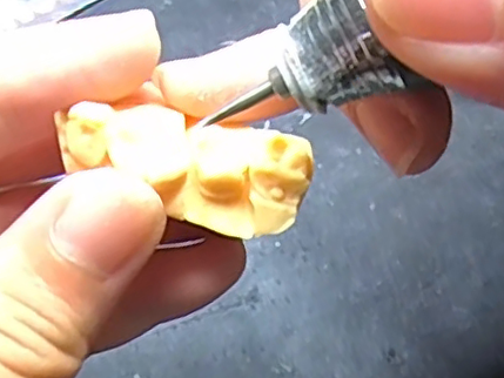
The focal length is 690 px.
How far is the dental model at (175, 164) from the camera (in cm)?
10.1
